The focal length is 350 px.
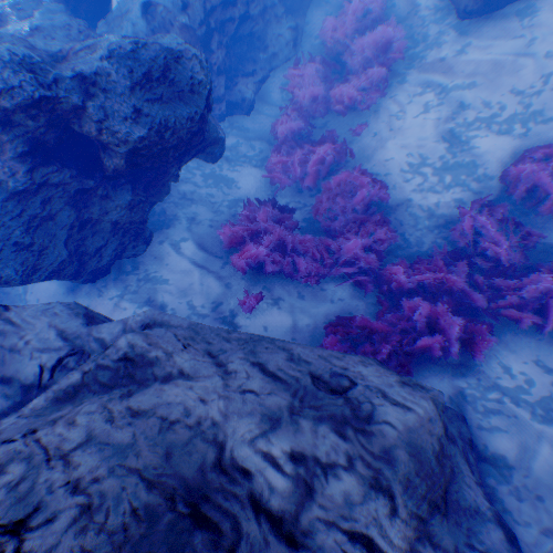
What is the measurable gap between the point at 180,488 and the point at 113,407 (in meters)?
0.71

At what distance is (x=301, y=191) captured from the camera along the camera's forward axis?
8.36m

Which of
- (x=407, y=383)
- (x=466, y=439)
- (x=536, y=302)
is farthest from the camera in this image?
(x=536, y=302)

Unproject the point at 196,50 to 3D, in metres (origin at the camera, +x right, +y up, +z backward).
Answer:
(-1.29, 3.59, -5.41)

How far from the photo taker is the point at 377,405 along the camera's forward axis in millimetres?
2916

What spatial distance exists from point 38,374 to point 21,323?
0.70 m

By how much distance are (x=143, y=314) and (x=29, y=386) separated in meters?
1.34

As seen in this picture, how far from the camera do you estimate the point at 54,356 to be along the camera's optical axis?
3667mm

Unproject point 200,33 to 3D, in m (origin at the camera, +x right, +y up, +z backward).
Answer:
(-1.84, 5.84, -8.18)

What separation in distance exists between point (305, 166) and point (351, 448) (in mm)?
6991

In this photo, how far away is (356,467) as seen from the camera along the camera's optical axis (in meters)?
2.42

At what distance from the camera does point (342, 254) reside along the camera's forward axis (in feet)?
21.7

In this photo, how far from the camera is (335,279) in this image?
659 centimetres

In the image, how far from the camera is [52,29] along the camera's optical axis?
6539 millimetres

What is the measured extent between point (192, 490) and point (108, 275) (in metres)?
6.01

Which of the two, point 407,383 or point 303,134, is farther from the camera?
point 303,134

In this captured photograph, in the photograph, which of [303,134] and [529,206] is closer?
[529,206]

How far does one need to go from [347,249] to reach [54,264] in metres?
5.11

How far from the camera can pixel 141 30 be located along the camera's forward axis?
7.71 meters

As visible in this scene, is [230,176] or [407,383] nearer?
[407,383]

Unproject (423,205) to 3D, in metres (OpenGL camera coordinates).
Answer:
(2.90, 1.44, -7.34)

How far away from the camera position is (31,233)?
5329 millimetres

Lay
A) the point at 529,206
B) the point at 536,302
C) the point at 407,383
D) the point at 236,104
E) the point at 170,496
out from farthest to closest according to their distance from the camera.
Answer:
the point at 236,104, the point at 529,206, the point at 536,302, the point at 407,383, the point at 170,496
